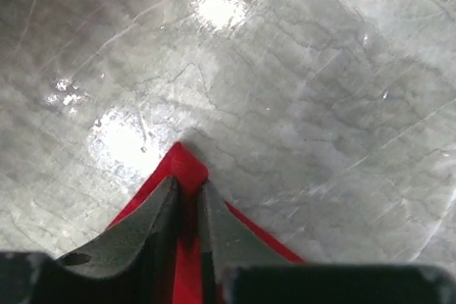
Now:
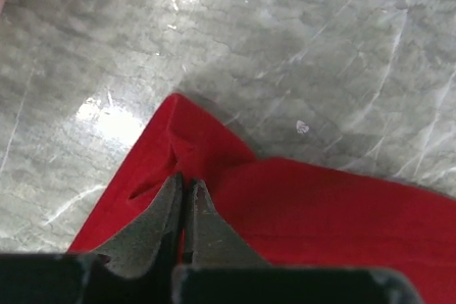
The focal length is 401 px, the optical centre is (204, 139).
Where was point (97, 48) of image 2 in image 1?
[69, 128]
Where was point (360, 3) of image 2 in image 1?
[416, 139]
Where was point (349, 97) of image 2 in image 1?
[379, 251]
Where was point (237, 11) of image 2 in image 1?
[253, 118]
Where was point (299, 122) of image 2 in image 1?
hidden
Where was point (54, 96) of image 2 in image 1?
[6, 174]
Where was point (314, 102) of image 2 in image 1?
[333, 248]
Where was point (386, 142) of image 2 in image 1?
out of view
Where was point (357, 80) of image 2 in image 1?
[394, 232]
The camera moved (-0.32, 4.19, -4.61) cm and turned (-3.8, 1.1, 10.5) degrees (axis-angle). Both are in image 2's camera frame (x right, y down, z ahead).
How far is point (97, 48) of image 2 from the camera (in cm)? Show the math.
Match in image 1: (69, 128)
Lens distortion: small
With the camera's turn undone = (69, 128) rotated by (3.8, -1.1, -10.5) degrees = (58, 127)
Shift in y = 127 - 48 = 79 px
Pixels from centre = 127 - 139 = -12 px
Depth = (focal length * move down - pixels from centre * move ahead) / shift = (401 * 4.19 - (-12) * (-4.61)) / 79 = (1680.19 - 55.32) / 79 = 1624.87 / 79 = 20.6 cm
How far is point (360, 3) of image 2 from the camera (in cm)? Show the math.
Match in image 1: (416, 139)
Lens distortion: small
With the camera's turn undone = (416, 139) rotated by (3.8, -1.1, -10.5) degrees = (401, 75)
Shift in y = 75 - 3 = 72 px
Pixels from centre = 75 - 139 = -64 px
Depth = (focal length * move down - pixels from centre * move ahead) / shift = (401 * 4.19 - (-64) * (-4.61)) / 72 = (1680.19 - 295.04) / 72 = 1385.15 / 72 = 19.2 cm
